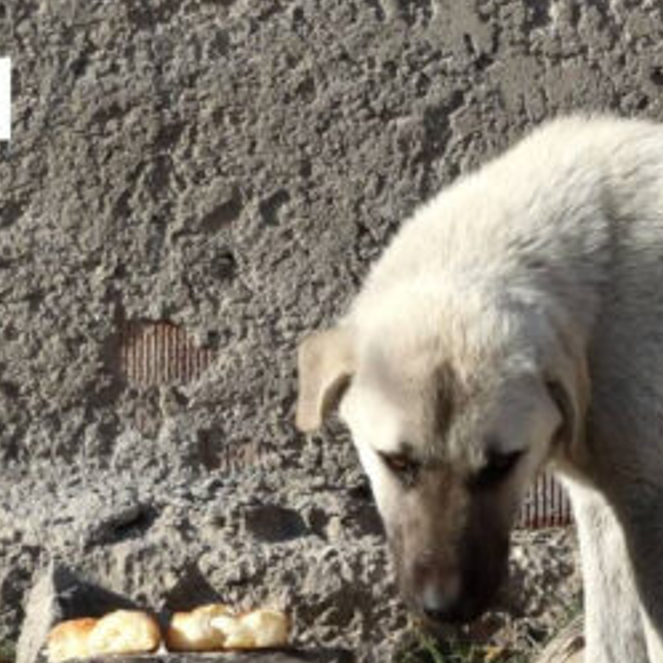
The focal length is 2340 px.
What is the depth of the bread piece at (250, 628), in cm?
486.3
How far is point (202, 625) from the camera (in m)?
4.89
